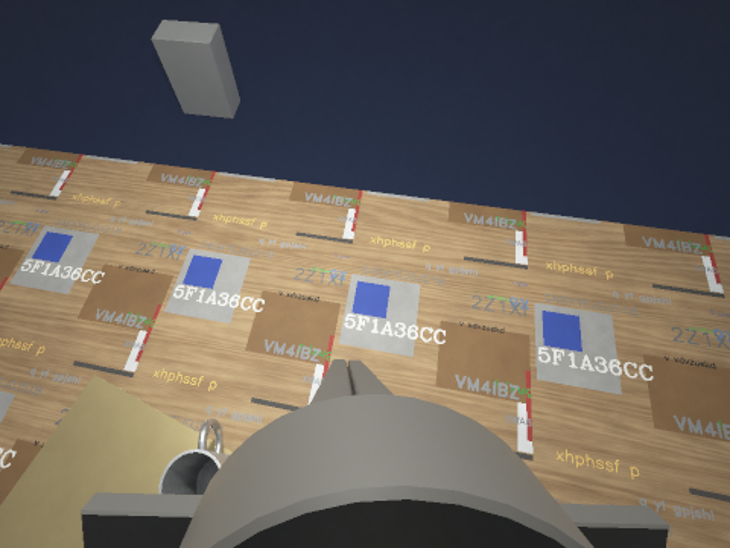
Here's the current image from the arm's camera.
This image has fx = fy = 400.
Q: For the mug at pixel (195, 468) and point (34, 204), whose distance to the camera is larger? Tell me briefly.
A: point (34, 204)
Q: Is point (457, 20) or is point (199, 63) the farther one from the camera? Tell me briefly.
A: Point (457, 20) is the farther one.
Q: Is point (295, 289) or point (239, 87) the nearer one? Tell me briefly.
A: Point (295, 289) is the nearer one.
